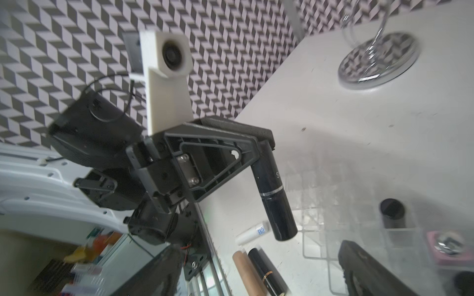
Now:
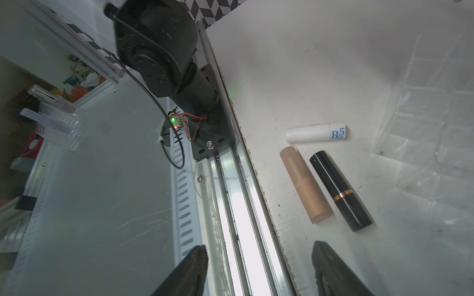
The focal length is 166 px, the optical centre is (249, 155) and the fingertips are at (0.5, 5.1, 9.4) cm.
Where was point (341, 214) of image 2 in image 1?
[268, 291]
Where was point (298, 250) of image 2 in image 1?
out of view
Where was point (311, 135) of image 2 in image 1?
[248, 236]
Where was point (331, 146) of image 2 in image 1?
[263, 238]
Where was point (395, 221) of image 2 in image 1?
[302, 281]
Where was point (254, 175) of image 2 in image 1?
[225, 278]
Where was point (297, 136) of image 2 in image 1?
[241, 240]
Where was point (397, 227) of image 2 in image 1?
[303, 286]
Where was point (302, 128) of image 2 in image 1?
[243, 233]
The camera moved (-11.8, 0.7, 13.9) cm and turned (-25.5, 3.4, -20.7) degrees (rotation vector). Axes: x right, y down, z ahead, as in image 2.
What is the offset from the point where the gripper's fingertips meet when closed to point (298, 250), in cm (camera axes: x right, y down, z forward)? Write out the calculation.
Match in image 1: out of view, so can't triangulate
Depth by eye: about 16.8 cm
Right of the camera: about 4.8 cm
Down from the camera: about 9.0 cm
Offset = (right, down, depth) - fingertips = (4.8, 9.0, 16.8) - (0.5, 5.1, 9.4) = (4.3, 3.9, 7.4) cm
Would the fingertips close on that exact spot? no
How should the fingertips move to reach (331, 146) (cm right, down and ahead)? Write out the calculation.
Match in image 1: (263, 238)
Lens distortion: small
Without the rotation = (263, 238) rotated by (25.5, -3.4, 20.7) degrees = (238, 157)
Parallax in x = 238 - 331 = -93 px
Pixels from centre = 238 - 249 = -11 px
Depth = (focal length * move right - pixels from centre * move ahead) / parallax = (166 * (-11.8) - (-11) * 13.9) / (-93) = (-1958.8 - (-152.9)) / (-93) = -1805.9 / (-93) = 19.4 cm
Right of the camera = (x - centre x) * depth / focal length = (331 - 249) * 19.4 / 166 = 9.6 cm
Down from the camera = (y - centre y) * depth / focal length = (146 - 155) * 19.4 / 166 = -1.1 cm
Offset = (right, down, depth) - fingertips = (9.6, -1.1, 19.4) - (0.5, 5.1, 9.4) = (9.1, -6.2, 10.0) cm
Would the fingertips close on that exact spot? no
